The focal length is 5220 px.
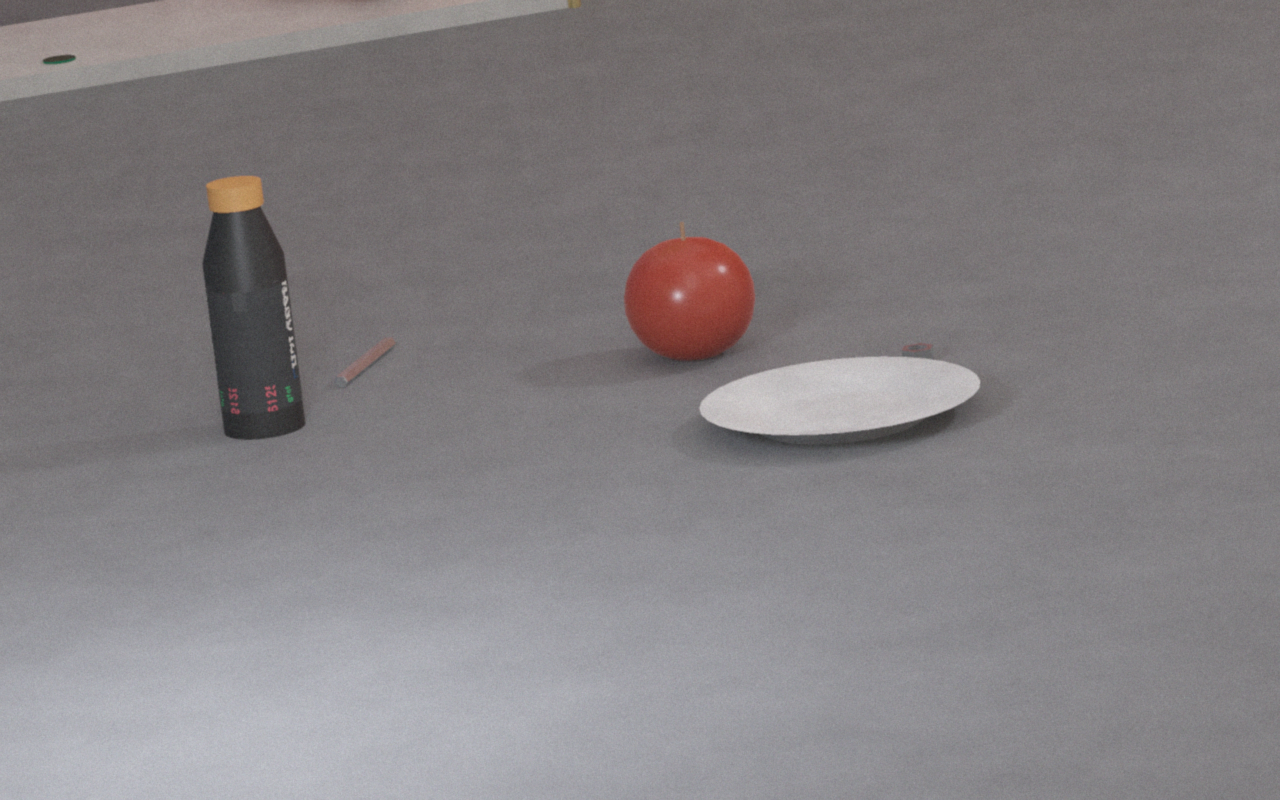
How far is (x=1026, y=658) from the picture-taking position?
7.706 feet

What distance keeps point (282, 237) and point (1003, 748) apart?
119.0 centimetres

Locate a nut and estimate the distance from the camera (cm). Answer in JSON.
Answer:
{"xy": [918, 351], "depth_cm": 285.8}

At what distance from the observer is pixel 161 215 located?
135.11 inches

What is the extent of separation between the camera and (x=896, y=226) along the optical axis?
3184mm

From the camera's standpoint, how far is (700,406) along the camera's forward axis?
277.2 cm

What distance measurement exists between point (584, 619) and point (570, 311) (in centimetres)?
60.8

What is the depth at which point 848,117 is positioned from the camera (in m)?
3.503

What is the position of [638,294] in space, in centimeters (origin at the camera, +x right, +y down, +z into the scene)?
(-0.1, -5.9, 289.9)

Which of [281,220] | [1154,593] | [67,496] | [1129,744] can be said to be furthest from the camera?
[281,220]

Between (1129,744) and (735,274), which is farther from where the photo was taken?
(735,274)

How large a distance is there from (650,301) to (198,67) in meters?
1.090

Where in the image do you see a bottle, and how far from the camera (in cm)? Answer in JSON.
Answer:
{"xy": [250, 315], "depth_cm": 283.8}

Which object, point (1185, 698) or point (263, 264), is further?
point (263, 264)

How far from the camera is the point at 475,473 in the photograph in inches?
108.02

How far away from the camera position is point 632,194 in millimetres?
3345

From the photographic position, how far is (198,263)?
3285 millimetres

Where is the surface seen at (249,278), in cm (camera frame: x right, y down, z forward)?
(-21.2, -6.6, 283.3)

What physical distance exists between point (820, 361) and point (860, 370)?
1.05 inches
